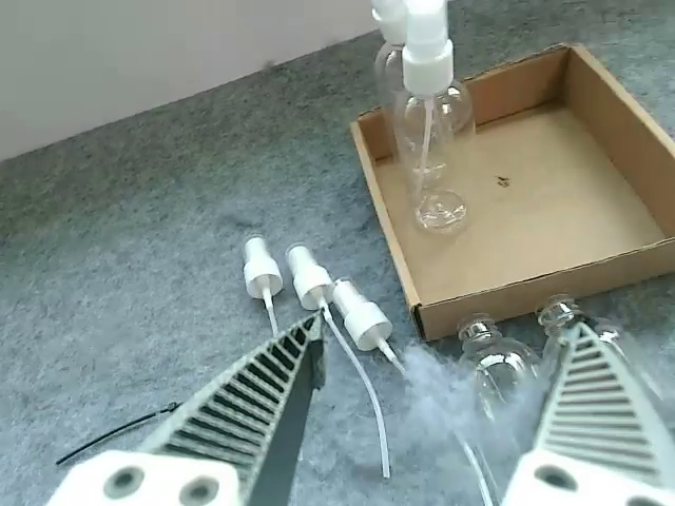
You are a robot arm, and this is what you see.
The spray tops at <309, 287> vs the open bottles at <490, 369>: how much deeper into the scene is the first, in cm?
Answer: Roughly 5.4 centimeters.
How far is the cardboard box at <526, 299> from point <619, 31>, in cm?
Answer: 25.3 centimeters
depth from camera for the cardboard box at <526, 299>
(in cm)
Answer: Maybe 23.7 centimeters.
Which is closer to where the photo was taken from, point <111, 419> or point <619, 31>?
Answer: I'd say point <111, 419>.
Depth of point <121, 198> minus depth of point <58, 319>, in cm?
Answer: Around 5.9 centimeters, I think.
